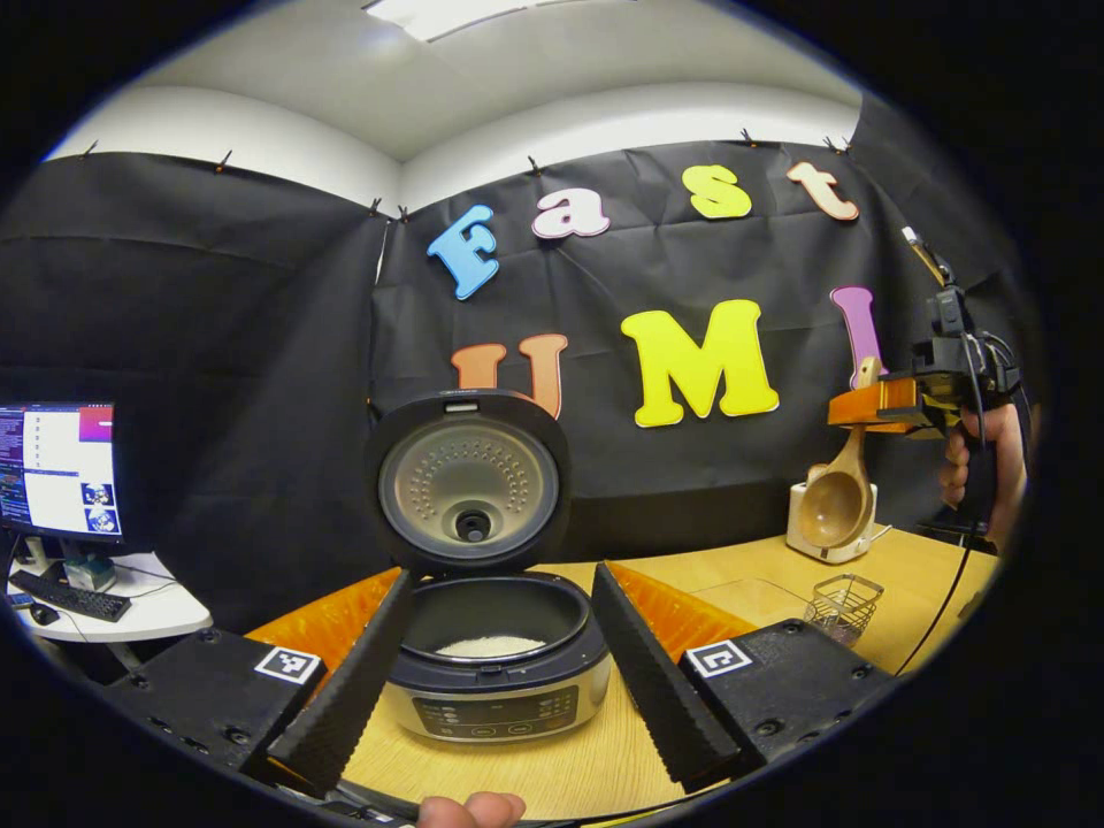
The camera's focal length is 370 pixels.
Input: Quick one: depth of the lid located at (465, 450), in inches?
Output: 14.6
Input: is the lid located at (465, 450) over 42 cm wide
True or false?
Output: False
